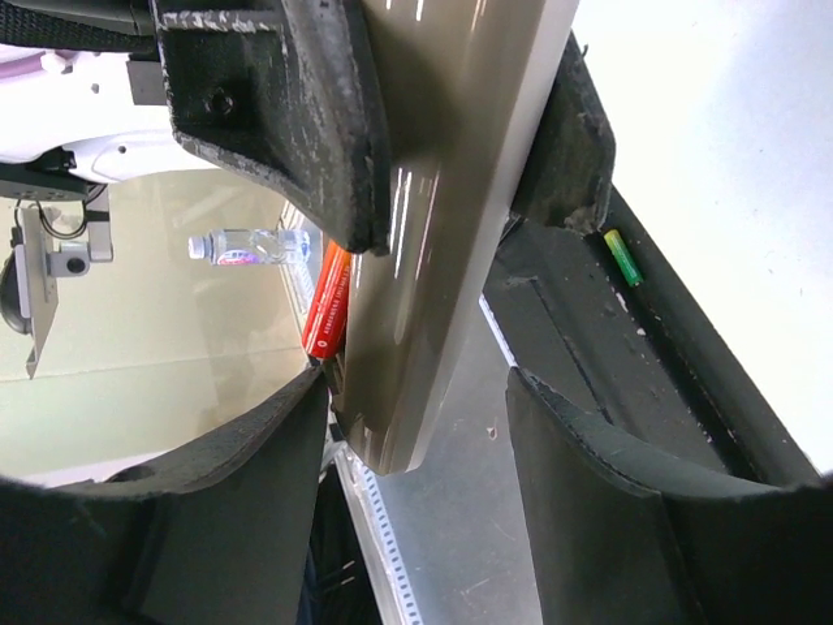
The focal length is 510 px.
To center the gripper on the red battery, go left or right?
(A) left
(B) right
A
